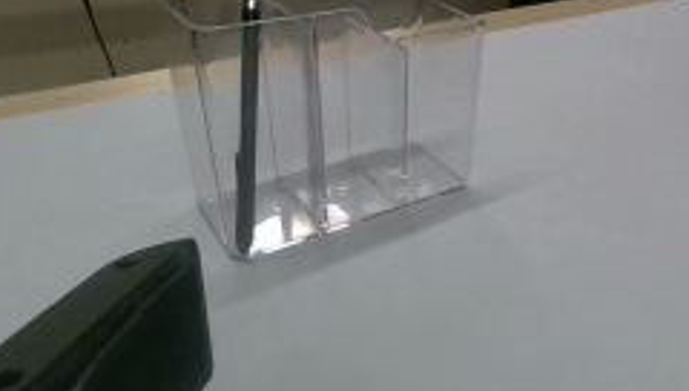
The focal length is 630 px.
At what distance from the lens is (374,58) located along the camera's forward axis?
0.255 metres

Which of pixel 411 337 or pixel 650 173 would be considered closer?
pixel 411 337

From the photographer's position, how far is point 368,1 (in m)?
0.303

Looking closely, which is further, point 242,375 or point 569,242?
point 569,242

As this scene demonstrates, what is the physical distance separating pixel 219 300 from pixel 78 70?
1.347 meters

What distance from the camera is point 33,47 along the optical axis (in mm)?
1399

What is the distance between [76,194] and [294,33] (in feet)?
0.523

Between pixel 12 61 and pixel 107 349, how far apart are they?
150.4cm

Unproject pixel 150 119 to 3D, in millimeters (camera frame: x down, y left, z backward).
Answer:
(-45, 115, -399)

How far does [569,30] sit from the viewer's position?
1.748 feet

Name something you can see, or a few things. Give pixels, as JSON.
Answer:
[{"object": "clear plastic three-compartment organiser", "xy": [328, 104]}]

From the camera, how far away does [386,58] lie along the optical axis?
0.845ft

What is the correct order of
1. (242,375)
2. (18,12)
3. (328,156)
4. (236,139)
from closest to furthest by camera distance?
1. (242,375)
2. (236,139)
3. (328,156)
4. (18,12)

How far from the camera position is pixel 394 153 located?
28.4 cm

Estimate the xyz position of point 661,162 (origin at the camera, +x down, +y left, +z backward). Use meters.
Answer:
(-0.019, -0.182, -0.337)

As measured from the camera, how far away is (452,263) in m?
0.270

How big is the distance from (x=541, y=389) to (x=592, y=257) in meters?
0.084

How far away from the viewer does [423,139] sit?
28.8 cm
